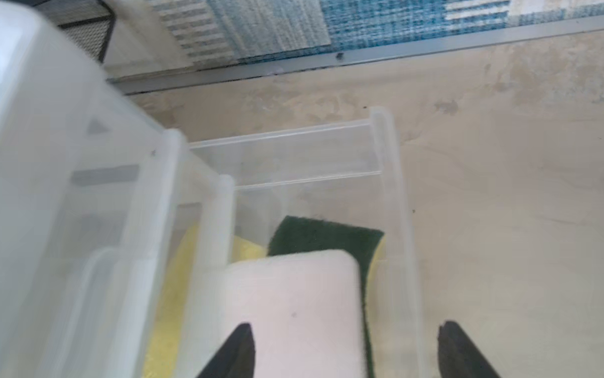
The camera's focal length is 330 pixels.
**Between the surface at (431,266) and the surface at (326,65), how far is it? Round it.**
about 26 cm

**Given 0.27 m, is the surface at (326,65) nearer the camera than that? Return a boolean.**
false

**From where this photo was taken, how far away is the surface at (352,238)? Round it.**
about 21 cm

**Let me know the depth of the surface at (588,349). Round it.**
about 22 cm

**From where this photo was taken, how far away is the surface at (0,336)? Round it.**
about 13 cm

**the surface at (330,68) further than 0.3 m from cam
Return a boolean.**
true

